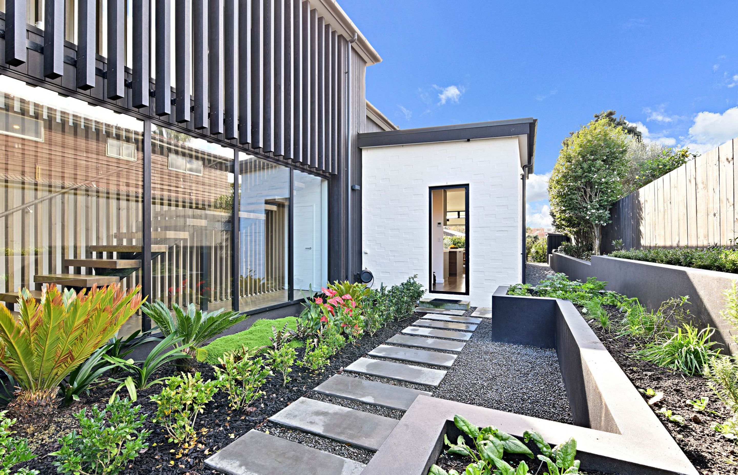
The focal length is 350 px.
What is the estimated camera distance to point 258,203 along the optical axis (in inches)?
180

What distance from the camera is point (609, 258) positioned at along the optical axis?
4.96 metres

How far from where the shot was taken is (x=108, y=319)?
81.7 inches

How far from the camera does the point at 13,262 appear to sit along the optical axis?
8.28ft

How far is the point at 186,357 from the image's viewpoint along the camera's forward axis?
9.01ft

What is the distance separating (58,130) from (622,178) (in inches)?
455

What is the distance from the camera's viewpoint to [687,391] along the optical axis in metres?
1.56

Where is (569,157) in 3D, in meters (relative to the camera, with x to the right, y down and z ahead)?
(5.64, -2.26, 9.77)

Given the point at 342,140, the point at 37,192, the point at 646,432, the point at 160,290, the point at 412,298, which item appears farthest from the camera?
the point at 342,140

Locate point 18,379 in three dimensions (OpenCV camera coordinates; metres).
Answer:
(-2.01, 0.82, 1.99)

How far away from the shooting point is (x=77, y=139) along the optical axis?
111 inches

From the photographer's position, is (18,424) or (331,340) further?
(331,340)

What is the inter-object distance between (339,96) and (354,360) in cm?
464

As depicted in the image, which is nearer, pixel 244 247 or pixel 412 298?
pixel 244 247

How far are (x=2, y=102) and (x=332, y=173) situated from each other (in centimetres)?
414

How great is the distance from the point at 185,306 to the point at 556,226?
11.6m

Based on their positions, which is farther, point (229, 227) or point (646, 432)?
point (229, 227)

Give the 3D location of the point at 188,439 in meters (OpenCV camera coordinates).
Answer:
(-0.98, 1.10, 1.89)

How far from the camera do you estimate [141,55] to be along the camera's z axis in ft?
9.39

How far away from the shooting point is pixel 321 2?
5258 mm

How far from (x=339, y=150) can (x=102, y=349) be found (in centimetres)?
465

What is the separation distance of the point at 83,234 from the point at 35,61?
50.6 inches

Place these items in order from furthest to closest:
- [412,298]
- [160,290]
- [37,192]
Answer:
1. [412,298]
2. [160,290]
3. [37,192]
